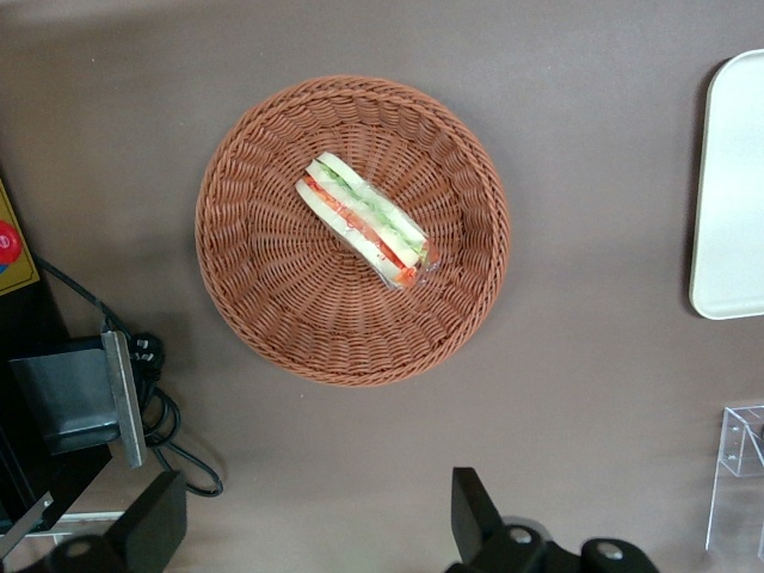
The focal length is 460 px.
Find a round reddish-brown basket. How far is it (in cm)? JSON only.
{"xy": [263, 300], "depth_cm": 48.7}
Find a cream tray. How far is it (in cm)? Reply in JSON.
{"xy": [728, 178], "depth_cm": 46.1}
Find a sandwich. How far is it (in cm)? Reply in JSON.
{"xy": [364, 222], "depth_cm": 38.5}
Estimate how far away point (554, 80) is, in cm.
43.9
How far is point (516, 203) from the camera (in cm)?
47.4
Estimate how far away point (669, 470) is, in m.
0.571
